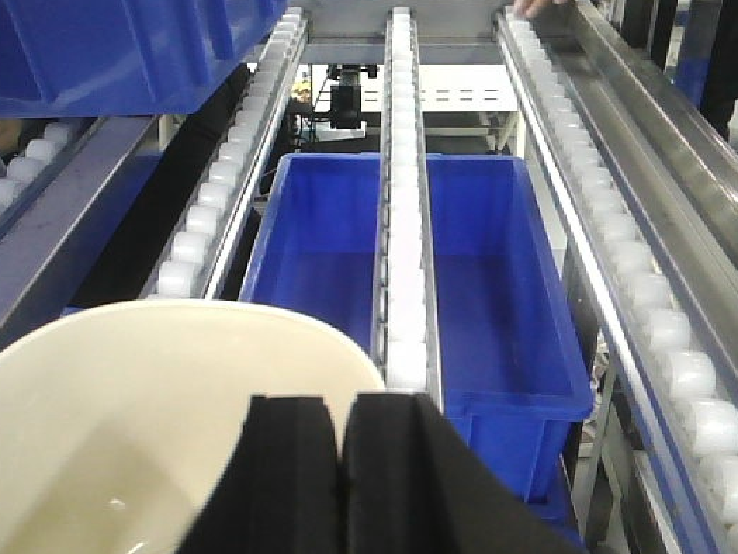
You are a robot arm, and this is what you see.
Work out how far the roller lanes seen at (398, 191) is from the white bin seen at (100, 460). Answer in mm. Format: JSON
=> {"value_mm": 331}
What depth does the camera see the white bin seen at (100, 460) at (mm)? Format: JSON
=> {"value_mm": 249}
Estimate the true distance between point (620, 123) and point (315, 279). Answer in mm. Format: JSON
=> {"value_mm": 492}
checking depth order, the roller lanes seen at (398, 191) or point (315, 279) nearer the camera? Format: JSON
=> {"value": "roller lanes seen at (398, 191)"}
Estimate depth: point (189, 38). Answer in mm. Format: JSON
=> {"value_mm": 556}
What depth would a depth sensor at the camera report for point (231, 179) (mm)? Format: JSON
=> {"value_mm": 552}
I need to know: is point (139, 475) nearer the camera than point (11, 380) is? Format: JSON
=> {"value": false}
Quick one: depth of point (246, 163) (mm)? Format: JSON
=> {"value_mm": 587}
